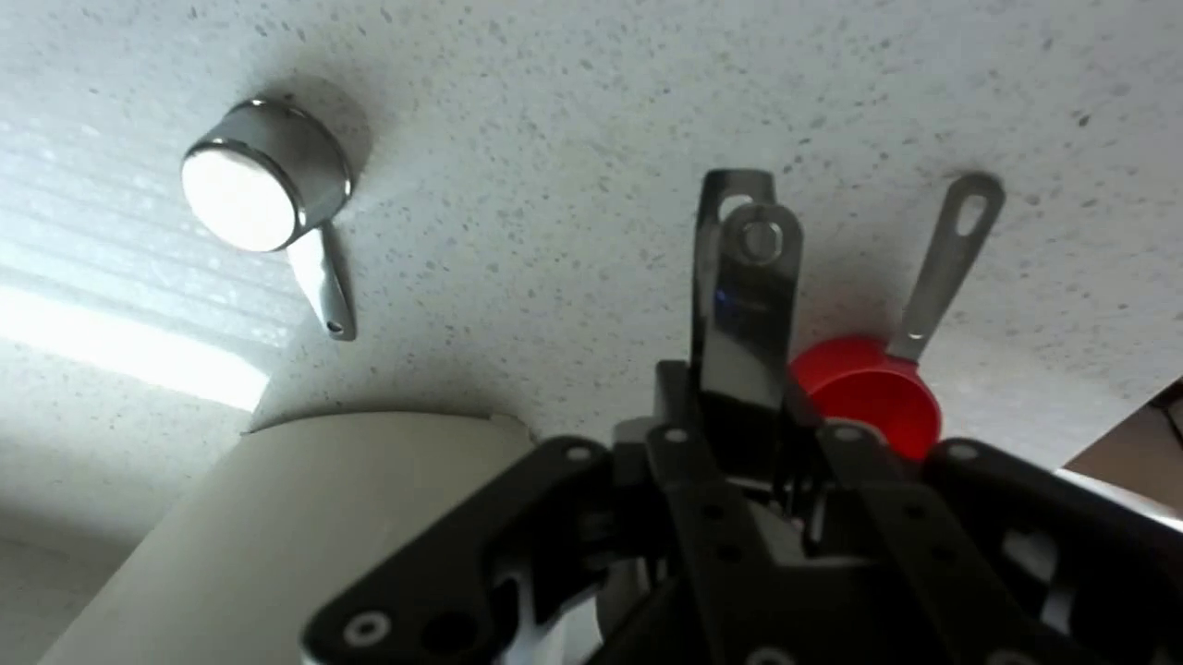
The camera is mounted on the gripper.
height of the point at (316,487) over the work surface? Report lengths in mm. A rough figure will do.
around 59 mm
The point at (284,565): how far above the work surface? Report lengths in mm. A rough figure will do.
around 104 mm
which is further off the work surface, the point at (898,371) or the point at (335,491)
the point at (335,491)
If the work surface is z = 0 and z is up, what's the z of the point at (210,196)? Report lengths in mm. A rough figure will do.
around 34 mm
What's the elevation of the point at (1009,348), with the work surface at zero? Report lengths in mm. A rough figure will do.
around 0 mm
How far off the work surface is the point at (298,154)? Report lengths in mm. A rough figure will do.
around 19 mm
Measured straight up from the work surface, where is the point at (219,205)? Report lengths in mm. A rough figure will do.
around 34 mm
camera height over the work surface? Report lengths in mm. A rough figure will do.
around 231 mm
